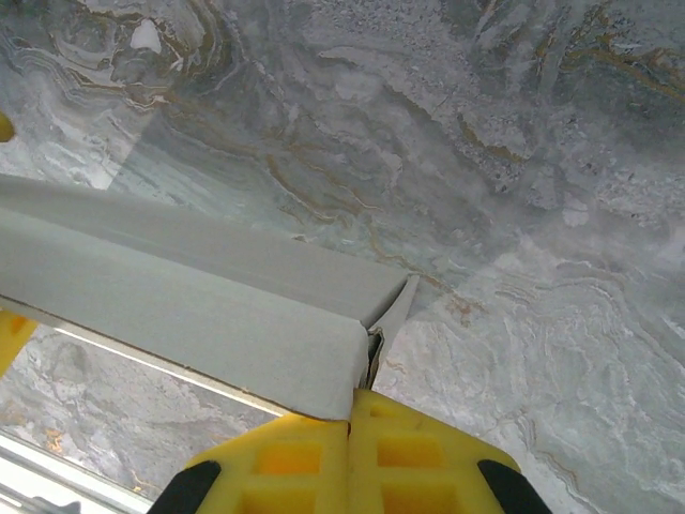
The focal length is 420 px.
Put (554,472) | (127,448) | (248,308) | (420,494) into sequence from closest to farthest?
(420,494), (248,308), (554,472), (127,448)

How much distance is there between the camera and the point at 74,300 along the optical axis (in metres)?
0.099

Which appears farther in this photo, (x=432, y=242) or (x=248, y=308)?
(x=432, y=242)

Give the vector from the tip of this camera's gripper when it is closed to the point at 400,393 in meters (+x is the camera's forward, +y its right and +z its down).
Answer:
(0.136, 0.030, 0.039)

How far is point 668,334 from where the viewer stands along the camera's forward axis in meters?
0.194

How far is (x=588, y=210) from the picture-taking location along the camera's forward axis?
0.647ft

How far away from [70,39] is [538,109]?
27.9 cm

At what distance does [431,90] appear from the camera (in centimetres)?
20.9

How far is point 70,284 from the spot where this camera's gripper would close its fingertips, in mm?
74

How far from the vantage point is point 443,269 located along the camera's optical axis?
0.217 metres

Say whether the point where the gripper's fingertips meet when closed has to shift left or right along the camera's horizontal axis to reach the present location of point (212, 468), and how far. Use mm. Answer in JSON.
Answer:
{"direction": "left", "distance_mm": 21}

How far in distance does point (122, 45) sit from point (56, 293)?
0.699 feet

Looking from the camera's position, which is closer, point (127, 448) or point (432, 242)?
point (432, 242)

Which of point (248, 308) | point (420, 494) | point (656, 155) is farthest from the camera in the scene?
point (656, 155)

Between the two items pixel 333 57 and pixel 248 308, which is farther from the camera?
pixel 333 57

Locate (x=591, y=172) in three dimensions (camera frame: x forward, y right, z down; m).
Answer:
(0.195, 0.116, -0.040)

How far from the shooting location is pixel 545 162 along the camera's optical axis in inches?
7.86

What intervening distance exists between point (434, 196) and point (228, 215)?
118 mm

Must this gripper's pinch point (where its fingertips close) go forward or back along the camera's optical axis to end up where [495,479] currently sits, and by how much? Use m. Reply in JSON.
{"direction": "back", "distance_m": 0.035}

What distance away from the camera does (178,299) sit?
0.096 meters

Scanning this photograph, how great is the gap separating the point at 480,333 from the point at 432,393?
42 millimetres

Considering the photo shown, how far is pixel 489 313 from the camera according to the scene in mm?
214

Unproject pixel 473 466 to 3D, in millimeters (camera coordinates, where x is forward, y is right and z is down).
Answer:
(62, 19, 31)

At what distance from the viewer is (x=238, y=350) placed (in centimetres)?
8.7

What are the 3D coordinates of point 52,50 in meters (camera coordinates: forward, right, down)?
(0.263, -0.185, -0.131)

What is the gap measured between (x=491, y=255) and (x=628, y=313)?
0.069 metres

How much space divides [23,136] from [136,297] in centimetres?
26.0
